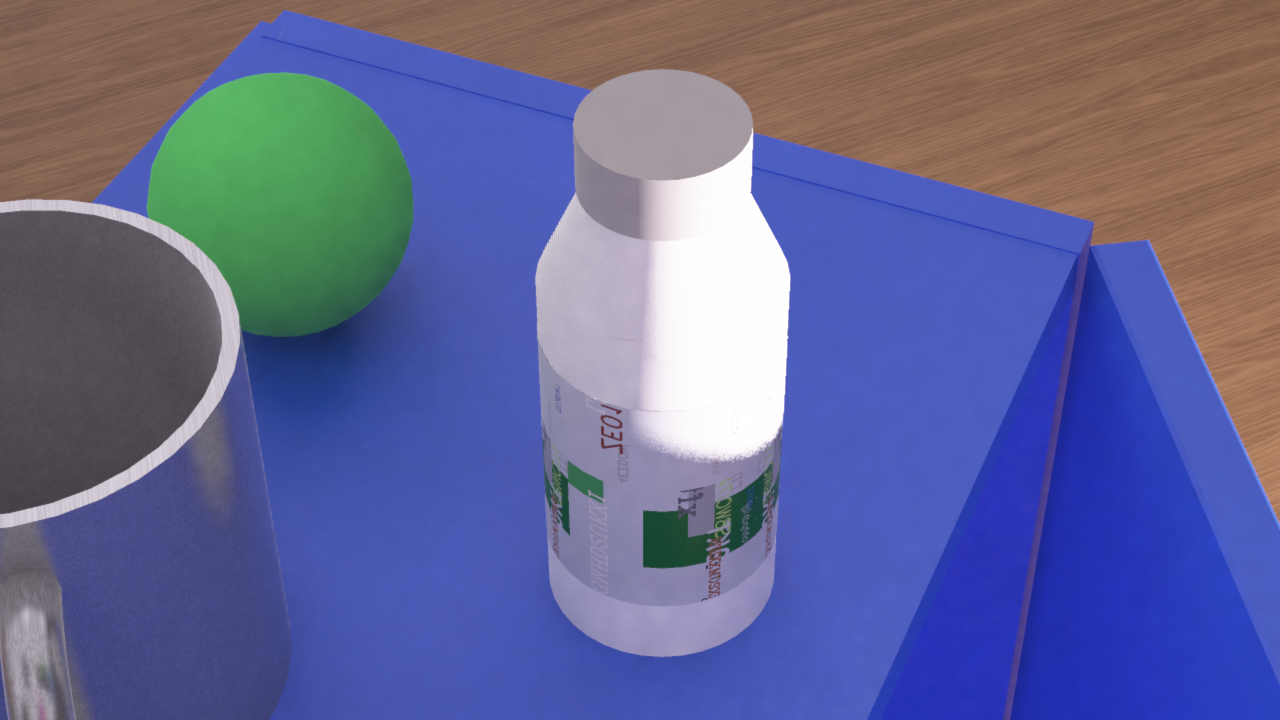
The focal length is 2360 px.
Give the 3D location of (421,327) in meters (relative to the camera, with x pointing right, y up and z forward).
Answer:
(-0.048, 0.007, 0.522)

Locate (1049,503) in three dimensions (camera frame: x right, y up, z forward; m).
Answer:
(0.104, -0.036, 0.599)

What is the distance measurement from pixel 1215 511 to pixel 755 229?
0.444 ft

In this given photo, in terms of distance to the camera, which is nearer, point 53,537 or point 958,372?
point 53,537

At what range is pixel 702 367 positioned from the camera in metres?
0.402

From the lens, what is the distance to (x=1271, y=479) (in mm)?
1286

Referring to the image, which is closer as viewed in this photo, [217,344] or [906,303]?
[217,344]

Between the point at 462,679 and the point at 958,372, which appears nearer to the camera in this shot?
the point at 462,679

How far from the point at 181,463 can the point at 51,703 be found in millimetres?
45

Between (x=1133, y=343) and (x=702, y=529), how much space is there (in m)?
0.135

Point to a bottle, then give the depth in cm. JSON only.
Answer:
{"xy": [662, 370], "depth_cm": 40.1}

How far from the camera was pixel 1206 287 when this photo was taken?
55.07 inches

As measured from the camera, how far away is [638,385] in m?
0.404

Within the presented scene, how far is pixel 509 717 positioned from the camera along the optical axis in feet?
1.457

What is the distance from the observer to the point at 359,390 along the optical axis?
508mm

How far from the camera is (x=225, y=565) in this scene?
1.336 ft

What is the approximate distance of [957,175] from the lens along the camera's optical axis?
1.475 meters

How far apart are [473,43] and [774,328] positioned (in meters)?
1.194
